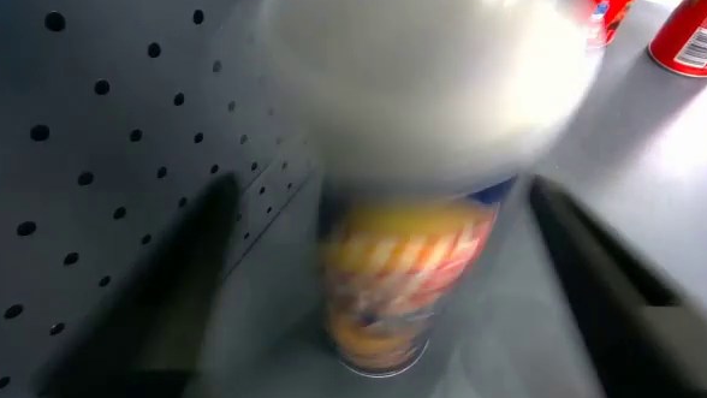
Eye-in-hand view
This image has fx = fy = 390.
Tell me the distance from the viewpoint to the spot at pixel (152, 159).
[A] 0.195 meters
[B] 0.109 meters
A
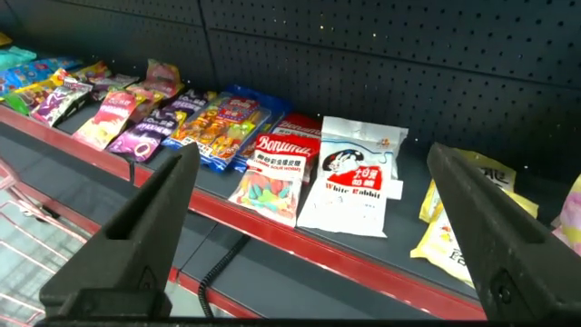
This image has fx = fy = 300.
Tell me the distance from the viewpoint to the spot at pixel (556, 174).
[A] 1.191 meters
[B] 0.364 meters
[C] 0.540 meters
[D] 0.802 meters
C
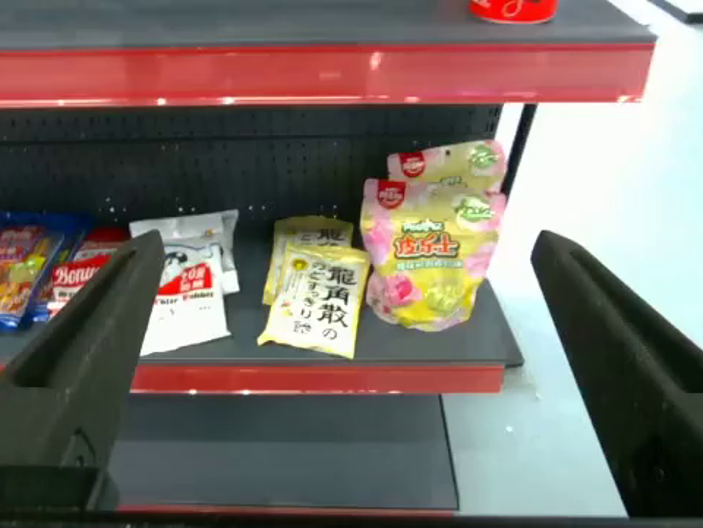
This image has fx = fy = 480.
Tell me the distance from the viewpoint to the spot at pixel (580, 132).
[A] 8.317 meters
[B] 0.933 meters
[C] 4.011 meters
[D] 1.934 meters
D
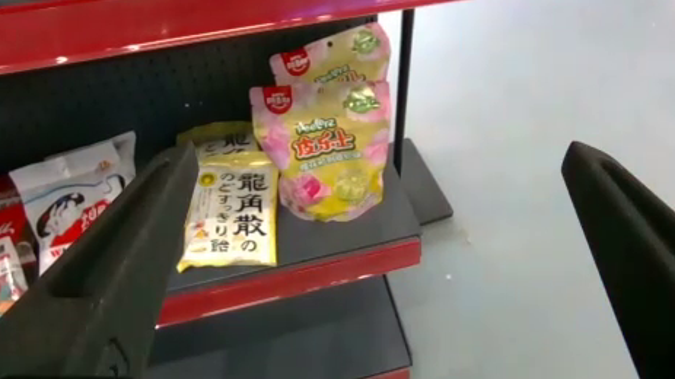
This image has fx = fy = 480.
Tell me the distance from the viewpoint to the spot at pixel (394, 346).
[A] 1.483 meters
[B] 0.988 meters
B
